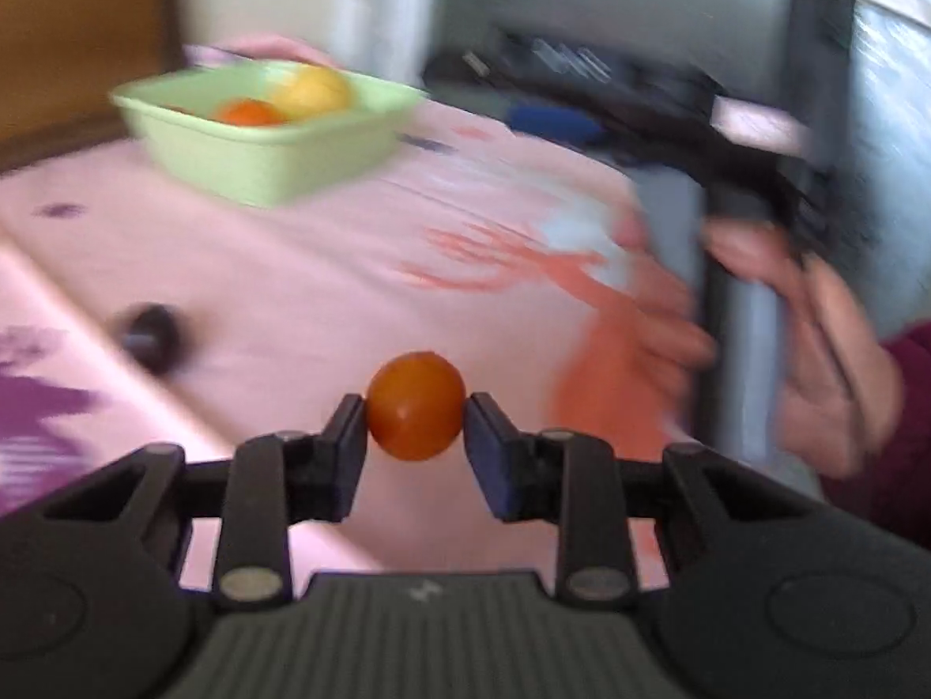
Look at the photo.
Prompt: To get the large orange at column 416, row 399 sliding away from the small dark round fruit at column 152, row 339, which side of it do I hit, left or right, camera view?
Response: Left.

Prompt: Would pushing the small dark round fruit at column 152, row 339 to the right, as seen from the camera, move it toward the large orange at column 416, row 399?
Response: Yes.

